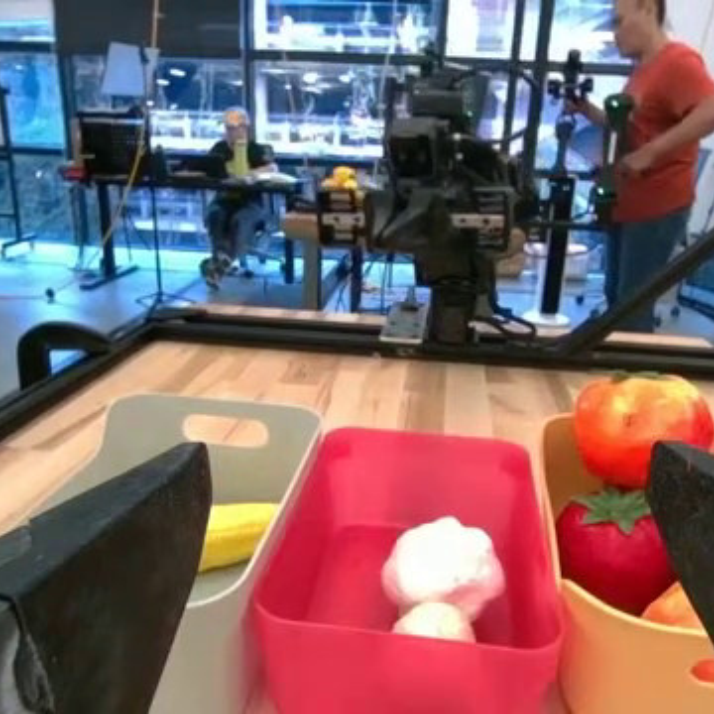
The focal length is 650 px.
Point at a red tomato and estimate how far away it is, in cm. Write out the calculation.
Position in the image: (639, 409)
Edges: (579, 454), (698, 394)
Size in pixels = sqrt((698 - 579)^2 + (454 - 394)^2) = 133 px
Physical size ≈ 7.0 cm
Distance = focal length * physical size / size in pixels = 650 * 7.0 / 133 = 34.2 cm
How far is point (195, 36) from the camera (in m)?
3.735
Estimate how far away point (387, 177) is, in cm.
59.0
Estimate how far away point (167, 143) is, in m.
3.882
